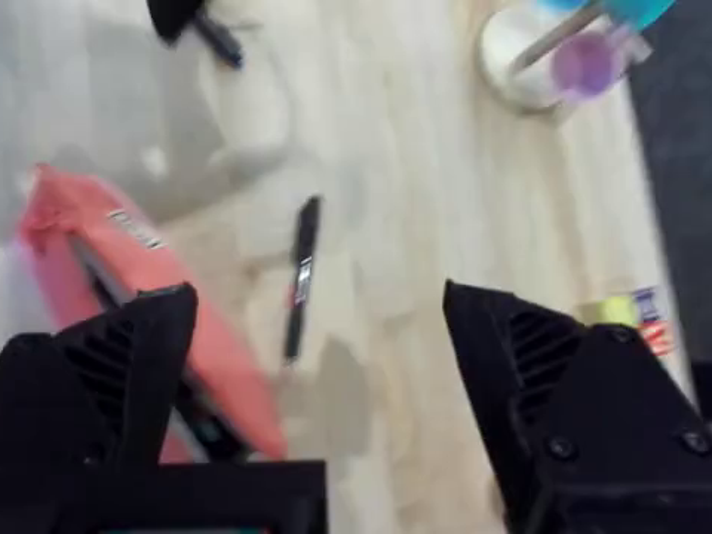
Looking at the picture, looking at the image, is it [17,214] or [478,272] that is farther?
[478,272]

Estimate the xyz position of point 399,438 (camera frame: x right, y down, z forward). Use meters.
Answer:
(0.034, 0.135, 0.433)

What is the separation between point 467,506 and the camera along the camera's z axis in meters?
0.447

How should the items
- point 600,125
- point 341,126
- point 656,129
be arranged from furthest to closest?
1. point 656,129
2. point 600,125
3. point 341,126

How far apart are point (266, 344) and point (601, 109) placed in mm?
399

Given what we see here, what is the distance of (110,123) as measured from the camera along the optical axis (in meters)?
0.383

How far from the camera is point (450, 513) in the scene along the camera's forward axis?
0.440 meters

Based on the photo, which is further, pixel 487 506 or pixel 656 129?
pixel 656 129

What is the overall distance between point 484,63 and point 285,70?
18.5 centimetres

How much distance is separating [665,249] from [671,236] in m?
0.051

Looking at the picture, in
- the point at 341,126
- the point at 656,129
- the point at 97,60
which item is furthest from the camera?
the point at 656,129

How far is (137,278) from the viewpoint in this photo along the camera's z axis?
300 mm

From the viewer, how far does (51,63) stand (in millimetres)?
372

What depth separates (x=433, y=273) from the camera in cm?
46.1

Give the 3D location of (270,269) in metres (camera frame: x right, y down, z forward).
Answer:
(-0.066, 0.002, 0.413)

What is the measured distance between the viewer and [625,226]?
538 mm

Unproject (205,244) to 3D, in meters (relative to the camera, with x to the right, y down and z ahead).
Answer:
(-0.112, -0.017, 0.397)

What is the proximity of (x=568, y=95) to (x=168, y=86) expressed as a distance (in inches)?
13.29

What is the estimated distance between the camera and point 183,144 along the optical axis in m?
0.399

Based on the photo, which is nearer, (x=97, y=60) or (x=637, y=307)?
(x=97, y=60)

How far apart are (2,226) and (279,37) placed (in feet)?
0.830

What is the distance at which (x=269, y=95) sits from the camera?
42.8 cm

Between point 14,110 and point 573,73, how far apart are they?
1.447 ft
